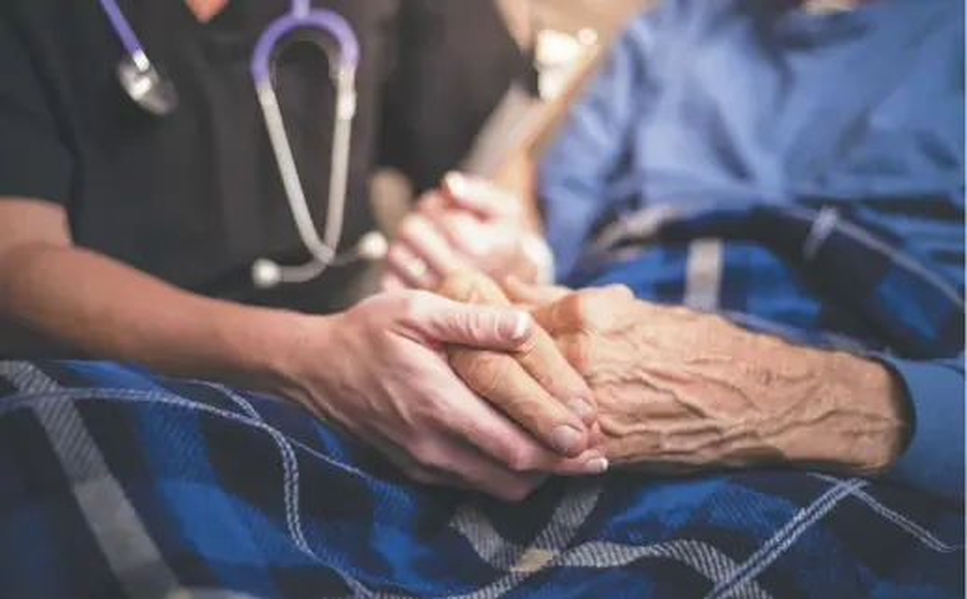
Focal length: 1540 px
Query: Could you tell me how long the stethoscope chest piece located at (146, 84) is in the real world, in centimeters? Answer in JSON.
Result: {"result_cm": 5.0}
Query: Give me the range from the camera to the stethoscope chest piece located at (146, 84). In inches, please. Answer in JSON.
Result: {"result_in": 41.7}
